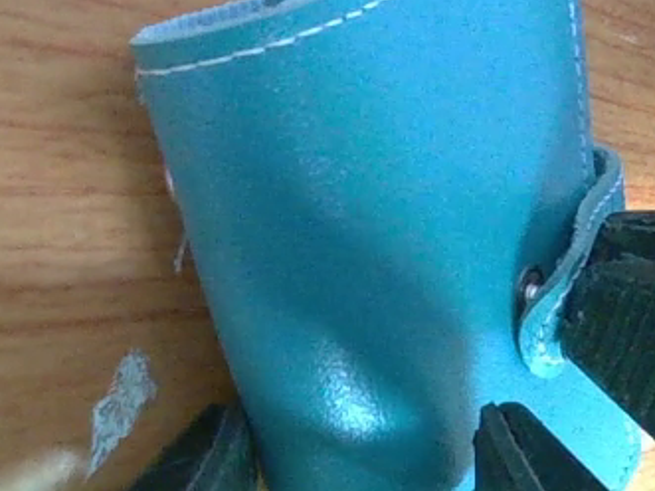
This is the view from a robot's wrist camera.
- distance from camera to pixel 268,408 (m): 0.088
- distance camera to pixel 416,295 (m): 0.088
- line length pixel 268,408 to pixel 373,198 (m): 0.027
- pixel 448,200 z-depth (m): 0.088
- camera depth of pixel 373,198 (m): 0.080
